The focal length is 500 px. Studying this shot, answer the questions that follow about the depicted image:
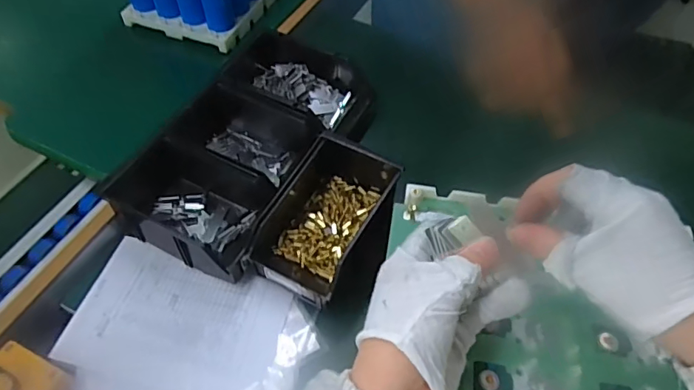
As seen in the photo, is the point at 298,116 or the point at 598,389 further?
the point at 298,116

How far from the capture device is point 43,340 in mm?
519

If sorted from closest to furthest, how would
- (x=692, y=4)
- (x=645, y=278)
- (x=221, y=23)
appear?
(x=645, y=278), (x=221, y=23), (x=692, y=4)

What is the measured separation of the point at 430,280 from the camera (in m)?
0.311

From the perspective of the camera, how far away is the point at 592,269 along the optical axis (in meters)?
0.291

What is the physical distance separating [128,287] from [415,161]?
1.415 ft

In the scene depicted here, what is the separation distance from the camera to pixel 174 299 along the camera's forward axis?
53.6 cm

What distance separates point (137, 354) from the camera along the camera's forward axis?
19.53 inches

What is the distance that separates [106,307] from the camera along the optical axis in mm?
520

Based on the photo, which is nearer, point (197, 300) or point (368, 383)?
point (368, 383)

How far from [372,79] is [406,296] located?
492 millimetres

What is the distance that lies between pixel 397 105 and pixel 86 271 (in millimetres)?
467

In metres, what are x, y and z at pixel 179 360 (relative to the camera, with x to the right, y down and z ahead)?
(-0.165, 0.163, 0.497)

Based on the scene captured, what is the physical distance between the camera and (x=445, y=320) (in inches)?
11.72

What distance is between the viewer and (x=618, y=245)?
0.912 ft

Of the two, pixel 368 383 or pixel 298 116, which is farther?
pixel 298 116

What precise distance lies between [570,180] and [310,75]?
0.454 meters

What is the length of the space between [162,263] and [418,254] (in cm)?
33.7

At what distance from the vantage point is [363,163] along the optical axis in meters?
0.625

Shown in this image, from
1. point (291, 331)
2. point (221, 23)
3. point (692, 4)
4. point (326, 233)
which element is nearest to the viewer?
point (291, 331)

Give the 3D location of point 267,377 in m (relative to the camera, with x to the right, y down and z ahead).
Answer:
(-0.079, 0.179, 0.496)

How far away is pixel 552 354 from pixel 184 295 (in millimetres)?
367

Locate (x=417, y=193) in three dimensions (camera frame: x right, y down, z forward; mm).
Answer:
(61, -1, 432)
